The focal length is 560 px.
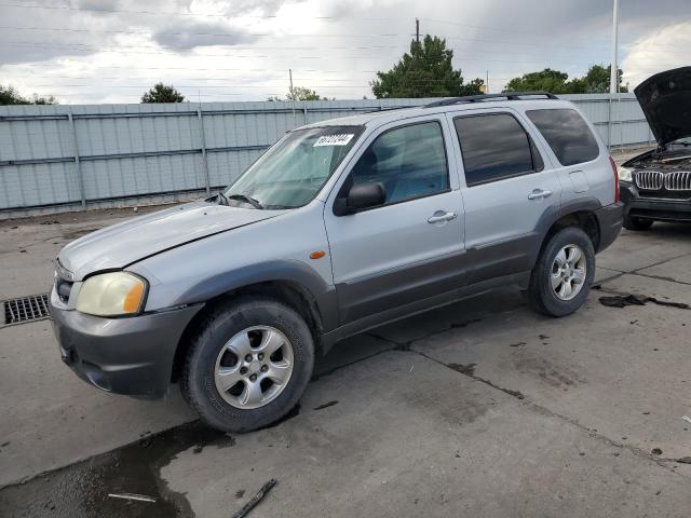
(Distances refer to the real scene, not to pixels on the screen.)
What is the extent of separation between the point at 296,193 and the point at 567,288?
2.59 meters

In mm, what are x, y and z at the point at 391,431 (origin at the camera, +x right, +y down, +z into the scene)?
(261, 979, 3174)

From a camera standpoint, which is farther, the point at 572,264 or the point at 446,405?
the point at 572,264

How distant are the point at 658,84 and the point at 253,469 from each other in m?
7.28

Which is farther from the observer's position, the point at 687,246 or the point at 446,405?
the point at 687,246

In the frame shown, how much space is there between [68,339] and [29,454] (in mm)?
746

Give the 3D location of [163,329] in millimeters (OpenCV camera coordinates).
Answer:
(-940, 365, 2885)

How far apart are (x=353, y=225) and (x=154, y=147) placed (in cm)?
1223

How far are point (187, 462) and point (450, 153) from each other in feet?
8.74

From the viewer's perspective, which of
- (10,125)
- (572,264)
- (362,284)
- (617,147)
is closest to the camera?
(362,284)

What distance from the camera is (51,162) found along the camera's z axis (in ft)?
43.3

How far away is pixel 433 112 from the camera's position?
4.11 meters

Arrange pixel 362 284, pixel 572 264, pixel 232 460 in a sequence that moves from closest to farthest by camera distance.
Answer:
pixel 232 460, pixel 362 284, pixel 572 264

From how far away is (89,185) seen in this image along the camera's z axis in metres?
13.7

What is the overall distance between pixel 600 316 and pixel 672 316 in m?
0.56

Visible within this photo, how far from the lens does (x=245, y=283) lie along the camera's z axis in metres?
3.09

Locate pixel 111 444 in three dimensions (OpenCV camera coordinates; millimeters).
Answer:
(-1368, 1084, 3268)

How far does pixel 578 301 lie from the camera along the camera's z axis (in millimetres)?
4855

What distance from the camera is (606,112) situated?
914 inches

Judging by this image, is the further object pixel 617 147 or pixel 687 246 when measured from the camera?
pixel 617 147

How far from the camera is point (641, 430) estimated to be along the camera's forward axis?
3020 mm

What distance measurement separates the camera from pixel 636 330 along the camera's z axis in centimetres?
445

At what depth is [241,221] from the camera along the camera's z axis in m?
3.36
